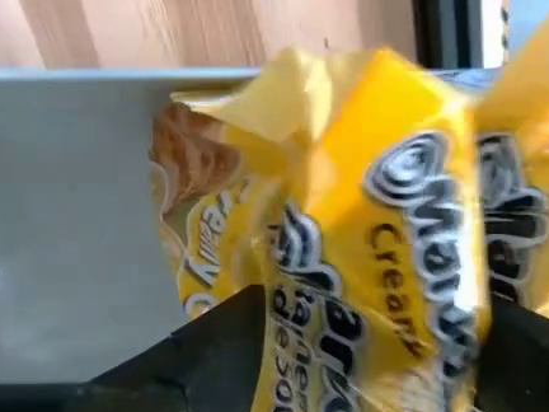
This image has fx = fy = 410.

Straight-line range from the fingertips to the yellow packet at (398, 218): 4.0 cm.
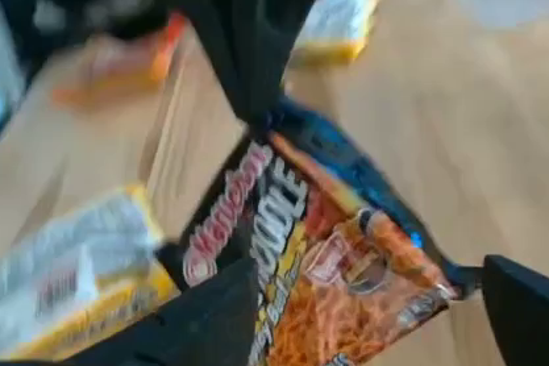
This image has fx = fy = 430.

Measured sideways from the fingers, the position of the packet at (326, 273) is 1.4 cm left.
